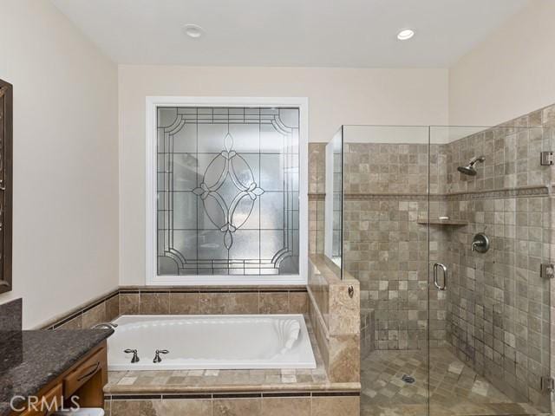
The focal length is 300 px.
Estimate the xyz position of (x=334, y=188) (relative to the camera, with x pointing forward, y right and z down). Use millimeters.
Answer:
(2055, 395, -136)

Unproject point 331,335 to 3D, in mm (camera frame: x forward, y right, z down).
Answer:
(1668, 306, 722)

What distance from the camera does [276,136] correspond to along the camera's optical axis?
263 cm

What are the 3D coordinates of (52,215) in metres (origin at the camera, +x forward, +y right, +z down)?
(1.79, -1.37, 0.04)

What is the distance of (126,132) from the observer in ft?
8.40

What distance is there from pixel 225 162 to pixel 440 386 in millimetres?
2322

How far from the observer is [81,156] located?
2057mm

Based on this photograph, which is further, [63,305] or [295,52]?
[295,52]

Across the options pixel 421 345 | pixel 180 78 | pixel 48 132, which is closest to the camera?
pixel 48 132

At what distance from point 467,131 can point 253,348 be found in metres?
2.25

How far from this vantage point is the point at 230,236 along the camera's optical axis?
263 cm

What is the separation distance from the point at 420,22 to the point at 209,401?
2.67 metres

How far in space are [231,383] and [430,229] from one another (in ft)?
5.43

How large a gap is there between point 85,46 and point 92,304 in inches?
73.9

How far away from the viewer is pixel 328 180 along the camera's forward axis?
2.26 m

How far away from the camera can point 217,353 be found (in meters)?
2.34

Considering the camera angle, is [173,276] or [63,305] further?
[173,276]

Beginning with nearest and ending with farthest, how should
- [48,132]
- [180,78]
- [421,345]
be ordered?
[48,132] < [421,345] < [180,78]

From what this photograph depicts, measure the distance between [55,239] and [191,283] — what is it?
3.54 ft

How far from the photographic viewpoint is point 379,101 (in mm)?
2605

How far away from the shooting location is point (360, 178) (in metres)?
2.18

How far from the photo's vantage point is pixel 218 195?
262 cm
